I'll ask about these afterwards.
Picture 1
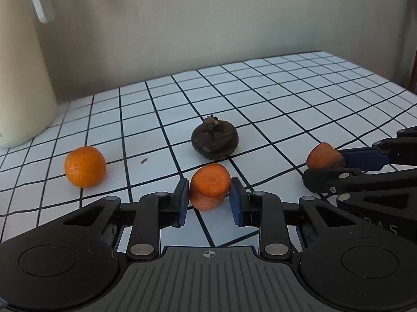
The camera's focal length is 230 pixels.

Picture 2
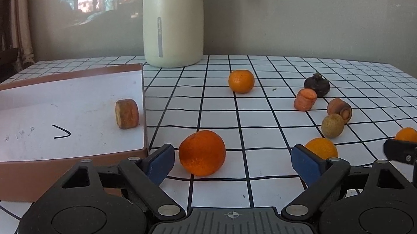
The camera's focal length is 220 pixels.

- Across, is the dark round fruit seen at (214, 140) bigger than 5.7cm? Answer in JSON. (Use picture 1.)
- {"answer": false}
